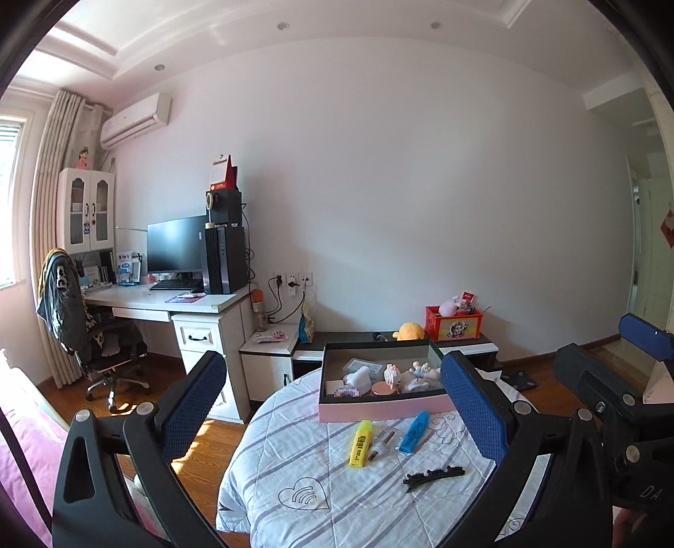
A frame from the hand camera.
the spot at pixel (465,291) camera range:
158.0cm
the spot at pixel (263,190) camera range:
157.2cm
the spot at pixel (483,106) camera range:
136.0cm
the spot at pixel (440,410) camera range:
41.8cm
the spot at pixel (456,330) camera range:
140.2cm
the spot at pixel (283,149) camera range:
152.5cm
